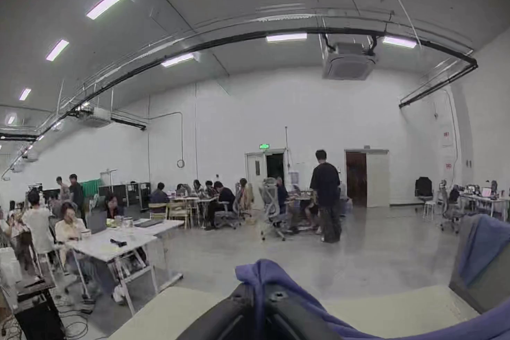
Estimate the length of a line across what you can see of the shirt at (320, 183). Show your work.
True size: about 50.3 cm
Opposite edges: (310, 183), (339, 185)
Apparent size = sqrt((339 - 310)^2 + (185 - 183)^2) = 29 px
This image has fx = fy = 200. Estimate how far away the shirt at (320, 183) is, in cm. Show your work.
Distance from the camera = focal length * true size / apparent size = 200 * 50.3 / 29 = 346.9 cm
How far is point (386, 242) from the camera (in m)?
3.107
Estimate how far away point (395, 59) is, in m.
4.662
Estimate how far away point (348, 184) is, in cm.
655.4
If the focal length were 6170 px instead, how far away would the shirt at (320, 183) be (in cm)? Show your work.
Distance from the camera = focal length * true size / apparent size = 6170 * 50.3 / 29 = 10701.8 cm
